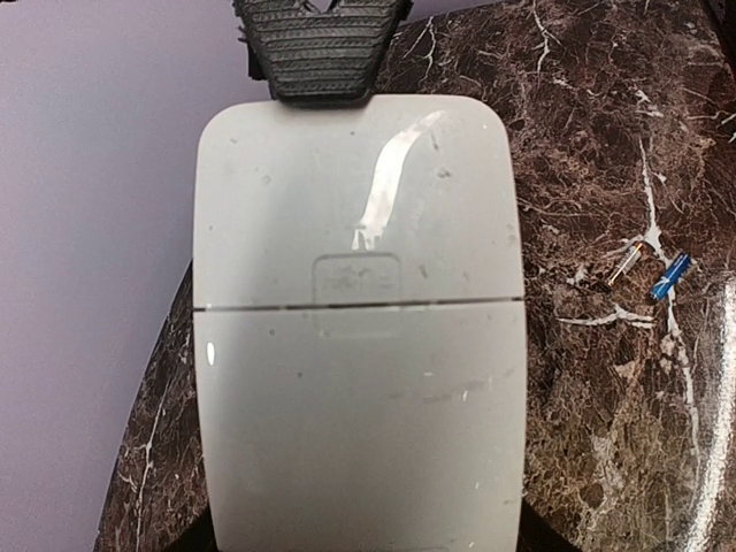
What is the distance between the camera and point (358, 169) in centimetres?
6.2

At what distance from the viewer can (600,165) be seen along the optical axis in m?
0.286

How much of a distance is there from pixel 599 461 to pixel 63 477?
26.79 inches

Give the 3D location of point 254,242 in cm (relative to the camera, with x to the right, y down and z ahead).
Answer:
(-1.6, -0.6, 6.0)

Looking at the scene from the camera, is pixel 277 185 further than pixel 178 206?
No

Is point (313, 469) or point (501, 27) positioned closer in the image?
point (313, 469)

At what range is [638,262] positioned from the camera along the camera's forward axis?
9.38 inches

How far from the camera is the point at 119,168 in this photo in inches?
19.73

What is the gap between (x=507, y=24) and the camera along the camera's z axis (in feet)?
1.428

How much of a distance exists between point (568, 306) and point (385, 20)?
0.259 meters

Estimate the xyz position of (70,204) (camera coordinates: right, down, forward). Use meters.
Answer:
(-0.406, -0.103, 0.448)

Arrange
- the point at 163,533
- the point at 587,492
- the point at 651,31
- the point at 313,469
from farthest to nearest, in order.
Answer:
the point at 163,533 → the point at 651,31 → the point at 587,492 → the point at 313,469

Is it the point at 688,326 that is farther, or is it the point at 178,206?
the point at 178,206

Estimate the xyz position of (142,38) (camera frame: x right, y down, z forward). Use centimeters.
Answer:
(-35.0, -38.6, 49.0)

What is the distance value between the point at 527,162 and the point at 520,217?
6.1cm

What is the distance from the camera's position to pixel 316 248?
0.060m

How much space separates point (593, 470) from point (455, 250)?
0.759 feet

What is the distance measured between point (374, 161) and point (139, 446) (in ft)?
1.848

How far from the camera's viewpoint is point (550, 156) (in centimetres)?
31.8

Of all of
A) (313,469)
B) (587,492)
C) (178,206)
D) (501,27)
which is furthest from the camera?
(178,206)

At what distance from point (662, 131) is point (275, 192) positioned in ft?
1.197

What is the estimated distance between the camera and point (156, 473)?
416 mm

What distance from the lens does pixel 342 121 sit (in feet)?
0.204
